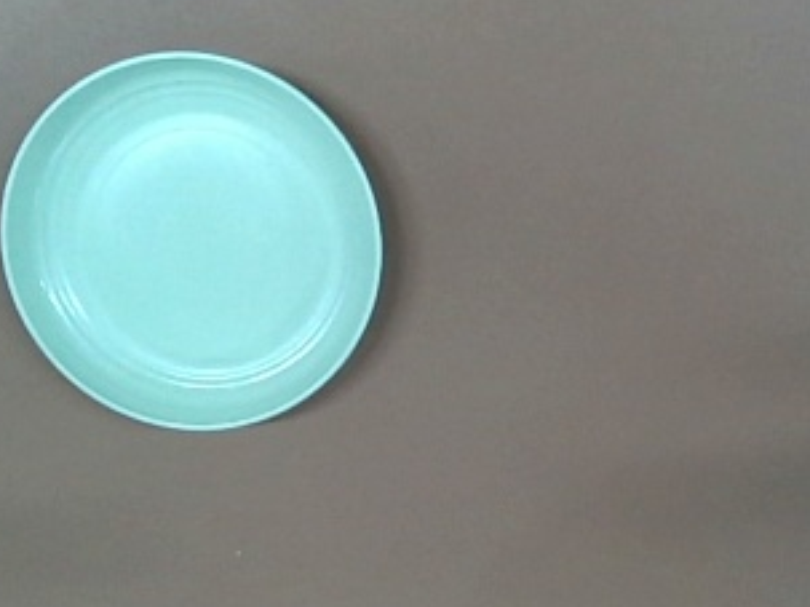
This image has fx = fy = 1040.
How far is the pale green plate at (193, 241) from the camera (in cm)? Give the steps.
Actual span ~ 20.0 cm
Edges: (1, 241), (383, 241)
Span in the image = 383 - 1 = 382 px
Distance from the camera = focal length * actual span / span in the image = 1040 * 20.0 / 382 = 54.5 cm
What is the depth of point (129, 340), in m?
0.569
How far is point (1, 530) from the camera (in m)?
0.599
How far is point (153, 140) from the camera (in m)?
0.545
